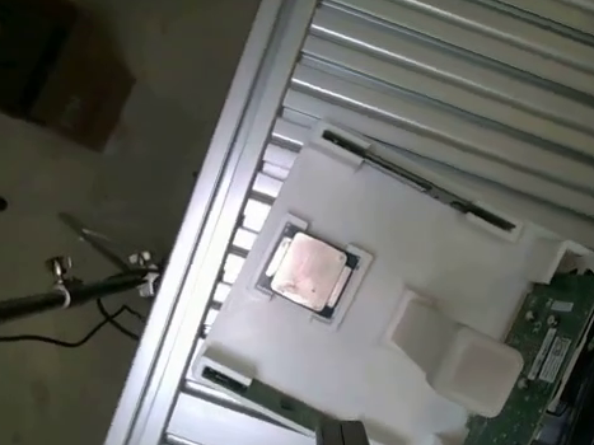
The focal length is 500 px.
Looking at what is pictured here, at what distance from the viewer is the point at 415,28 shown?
352mm

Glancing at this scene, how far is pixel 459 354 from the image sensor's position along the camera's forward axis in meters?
0.189

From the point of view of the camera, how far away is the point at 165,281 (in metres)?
0.343

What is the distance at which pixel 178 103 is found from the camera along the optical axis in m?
1.225

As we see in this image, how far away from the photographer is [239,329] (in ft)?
1.095

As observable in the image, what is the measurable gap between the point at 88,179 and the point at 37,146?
15.3cm

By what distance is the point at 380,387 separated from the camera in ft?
1.079

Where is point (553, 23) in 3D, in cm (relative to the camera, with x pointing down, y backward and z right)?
(-13.8, -35.0, 17.8)

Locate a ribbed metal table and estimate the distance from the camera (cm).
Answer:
(508, 51), 35.0 cm

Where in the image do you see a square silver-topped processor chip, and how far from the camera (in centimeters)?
(307, 272), 32.1 centimeters

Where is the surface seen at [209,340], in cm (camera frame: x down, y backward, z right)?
(8.0, -33.5, -5.9)

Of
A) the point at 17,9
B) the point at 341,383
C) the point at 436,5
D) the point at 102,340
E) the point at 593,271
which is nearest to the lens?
the point at 593,271

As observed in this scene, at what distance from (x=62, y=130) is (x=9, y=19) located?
0.227 metres

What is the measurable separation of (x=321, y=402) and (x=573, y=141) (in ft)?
0.818

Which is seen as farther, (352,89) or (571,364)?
(352,89)

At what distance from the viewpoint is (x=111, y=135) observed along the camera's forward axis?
4.034 feet

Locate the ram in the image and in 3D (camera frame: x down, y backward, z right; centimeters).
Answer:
[545, 346], at (7.1, -27.8, 14.1)

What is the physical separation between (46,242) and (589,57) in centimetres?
119.9

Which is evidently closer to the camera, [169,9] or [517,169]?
[517,169]

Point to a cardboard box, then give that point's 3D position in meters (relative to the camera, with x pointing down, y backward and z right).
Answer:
[13,43], at (-0.345, -0.982, -0.548)

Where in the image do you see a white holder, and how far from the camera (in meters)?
(406, 243), 0.334 meters

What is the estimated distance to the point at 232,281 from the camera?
0.344 meters
